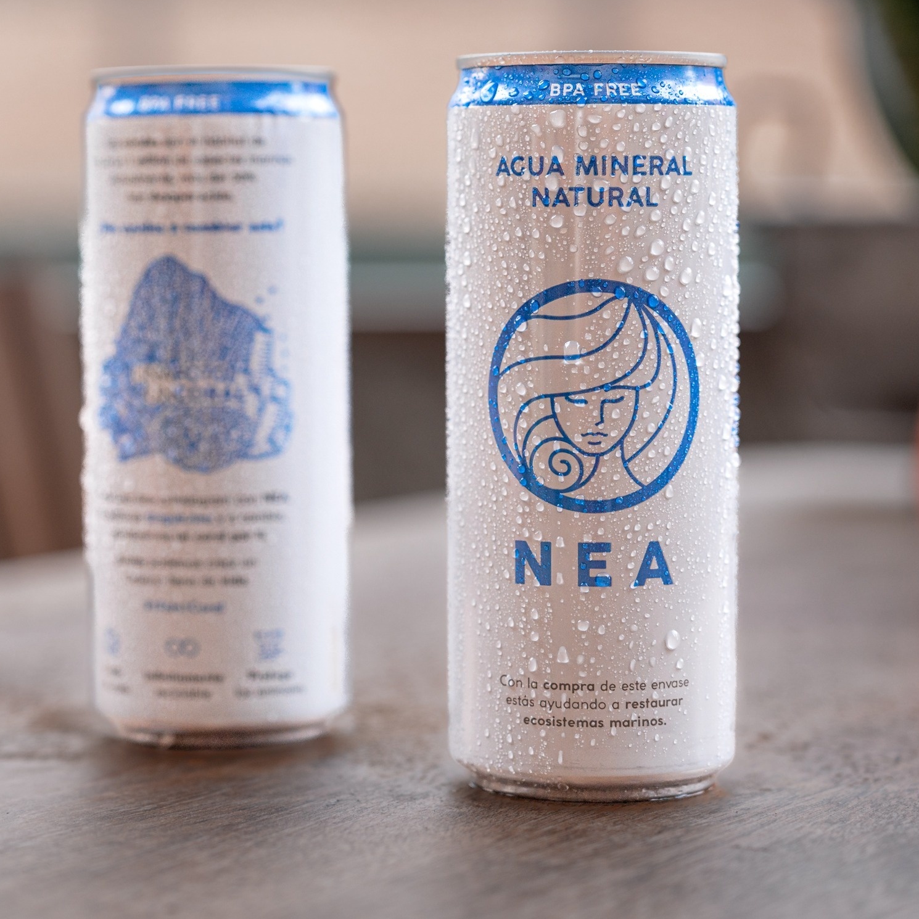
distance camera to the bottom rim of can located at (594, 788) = 23.4 inches
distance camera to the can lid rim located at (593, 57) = 23.2 inches
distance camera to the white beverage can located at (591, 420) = 23.3 inches
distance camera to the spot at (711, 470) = 23.6 inches
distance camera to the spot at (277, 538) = 25.5 inches
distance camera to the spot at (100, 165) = 25.6 inches
